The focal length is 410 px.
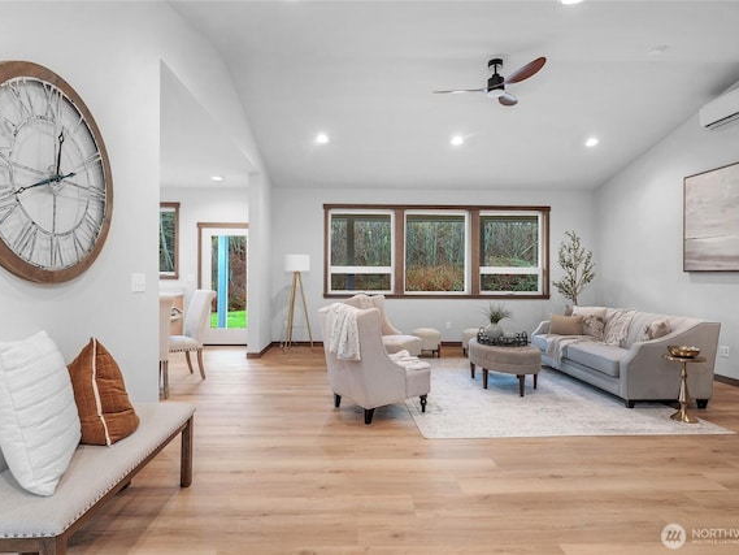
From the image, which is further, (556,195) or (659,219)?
(556,195)

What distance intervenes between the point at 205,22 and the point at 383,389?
3.42 meters

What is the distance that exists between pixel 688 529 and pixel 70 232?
3.36 metres

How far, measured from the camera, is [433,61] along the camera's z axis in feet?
13.8

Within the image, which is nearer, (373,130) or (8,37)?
(8,37)

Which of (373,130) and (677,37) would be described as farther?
(373,130)

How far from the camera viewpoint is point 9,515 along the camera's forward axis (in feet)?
4.30

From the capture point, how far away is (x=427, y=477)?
2.48 m

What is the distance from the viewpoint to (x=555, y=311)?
716cm

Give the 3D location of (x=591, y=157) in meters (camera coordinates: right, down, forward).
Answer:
(3.33, -1.80, 6.23)

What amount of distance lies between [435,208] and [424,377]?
417 cm

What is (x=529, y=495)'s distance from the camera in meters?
2.28

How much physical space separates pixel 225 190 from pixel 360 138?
9.29 ft

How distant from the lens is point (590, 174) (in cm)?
671

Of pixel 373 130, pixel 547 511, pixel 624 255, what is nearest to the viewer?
pixel 547 511

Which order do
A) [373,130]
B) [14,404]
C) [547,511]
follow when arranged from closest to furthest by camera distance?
[14,404], [547,511], [373,130]

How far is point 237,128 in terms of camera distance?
472 centimetres

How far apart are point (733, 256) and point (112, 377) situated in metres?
5.96

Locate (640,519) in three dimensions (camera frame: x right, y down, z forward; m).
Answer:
(1.36, 1.21, 2.09)

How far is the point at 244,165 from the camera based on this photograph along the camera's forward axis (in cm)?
564

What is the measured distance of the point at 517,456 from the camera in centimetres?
279

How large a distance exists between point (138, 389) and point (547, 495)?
8.43 ft

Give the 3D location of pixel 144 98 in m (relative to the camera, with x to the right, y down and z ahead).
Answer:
(-1.49, -1.18, 2.70)
